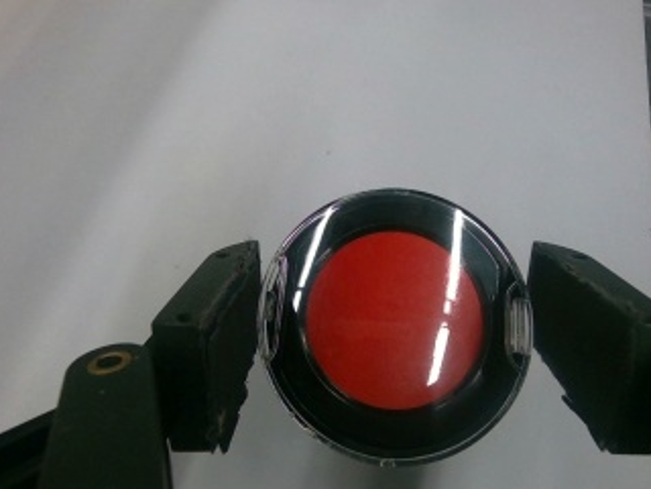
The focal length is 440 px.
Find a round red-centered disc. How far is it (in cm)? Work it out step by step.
Position in the image: (393, 314)
Edge pixels: (394, 231), (394, 408)
Span in the image = 408 - 231 = 177 px
Real span ≈ 3.3 cm
Distance = focal length · real span / span in the image = 440 · 3.3 / 177 = 8.2 cm
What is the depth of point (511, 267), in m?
0.085
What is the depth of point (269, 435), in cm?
14.0
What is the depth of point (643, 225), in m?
0.172
